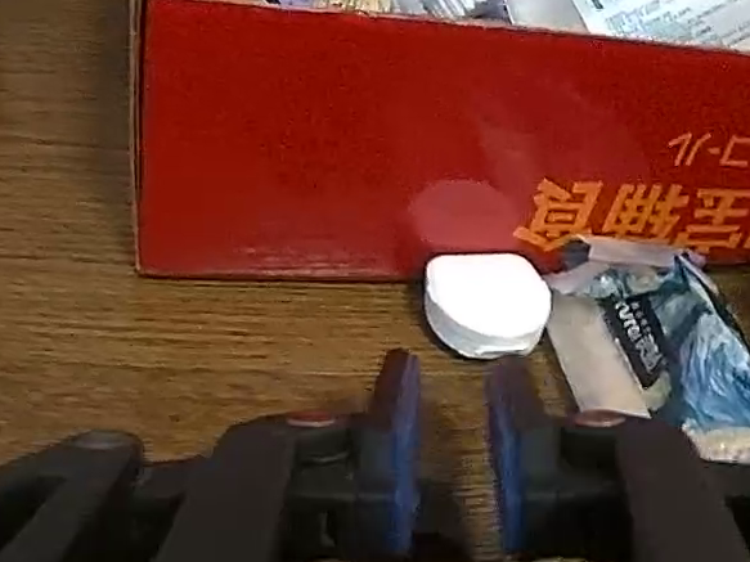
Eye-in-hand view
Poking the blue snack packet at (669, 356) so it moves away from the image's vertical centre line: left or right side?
left
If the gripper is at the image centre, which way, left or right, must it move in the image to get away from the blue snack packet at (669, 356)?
left
